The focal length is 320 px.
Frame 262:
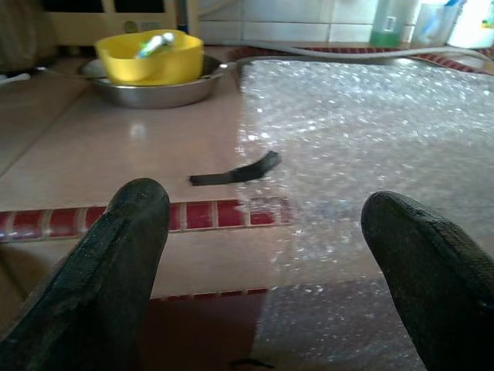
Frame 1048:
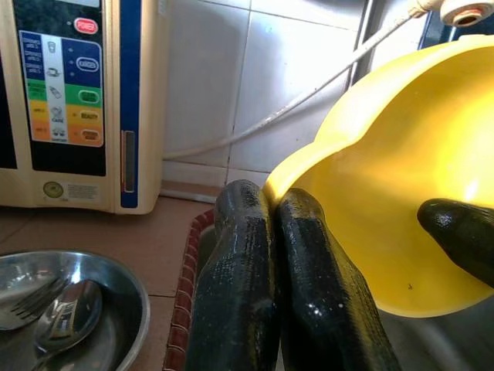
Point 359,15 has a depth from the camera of 45.7 cm.
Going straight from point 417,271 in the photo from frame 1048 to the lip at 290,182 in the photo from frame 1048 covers 9.9 cm.
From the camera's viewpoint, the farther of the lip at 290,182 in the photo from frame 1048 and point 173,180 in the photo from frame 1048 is point 173,180 in the photo from frame 1048.
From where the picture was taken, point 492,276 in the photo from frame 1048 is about 12.9 cm away.
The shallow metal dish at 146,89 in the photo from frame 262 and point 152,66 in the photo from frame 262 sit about 2.5 cm from each other.
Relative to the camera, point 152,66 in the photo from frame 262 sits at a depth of 30.1 cm.
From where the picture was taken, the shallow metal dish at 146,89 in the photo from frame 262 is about 31.4 cm away.
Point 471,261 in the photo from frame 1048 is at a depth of 13.6 cm.
